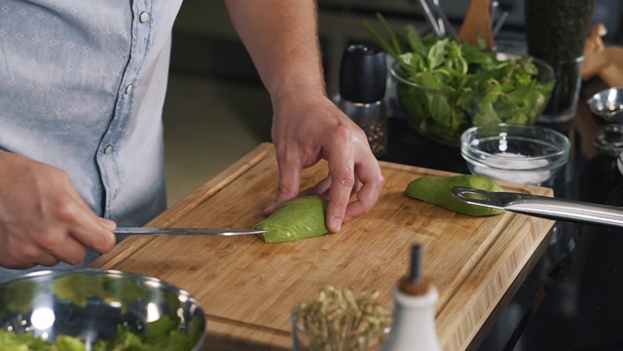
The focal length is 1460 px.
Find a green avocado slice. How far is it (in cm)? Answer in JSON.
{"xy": [445, 195], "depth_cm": 166.6}
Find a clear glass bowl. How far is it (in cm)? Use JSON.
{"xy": [456, 115], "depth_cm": 186.2}
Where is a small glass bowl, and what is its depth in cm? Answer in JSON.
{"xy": [515, 152], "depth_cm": 183.9}
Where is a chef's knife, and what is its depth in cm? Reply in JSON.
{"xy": [185, 231], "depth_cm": 153.7}
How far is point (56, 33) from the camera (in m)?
1.61
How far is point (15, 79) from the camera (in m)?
1.60
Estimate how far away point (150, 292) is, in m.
1.37
